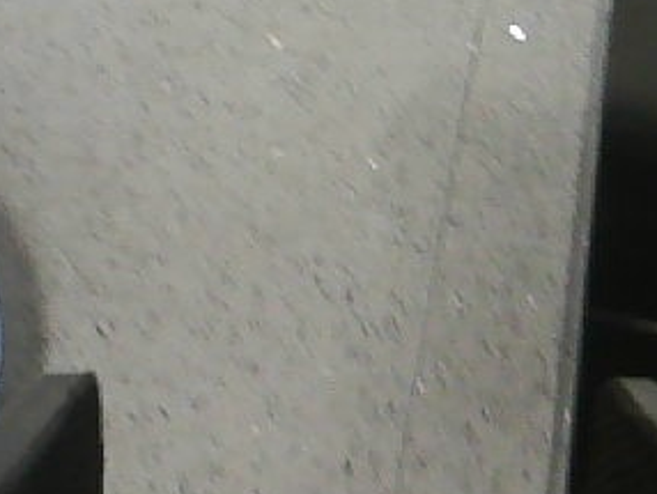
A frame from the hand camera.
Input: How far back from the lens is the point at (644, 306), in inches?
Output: 18.2in
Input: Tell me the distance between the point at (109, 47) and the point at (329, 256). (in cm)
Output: 14.4cm
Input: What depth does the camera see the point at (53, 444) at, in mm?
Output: 100mm
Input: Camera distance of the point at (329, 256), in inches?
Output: 18.3in
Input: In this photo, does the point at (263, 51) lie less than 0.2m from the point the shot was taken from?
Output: no
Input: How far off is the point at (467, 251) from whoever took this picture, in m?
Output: 0.472m
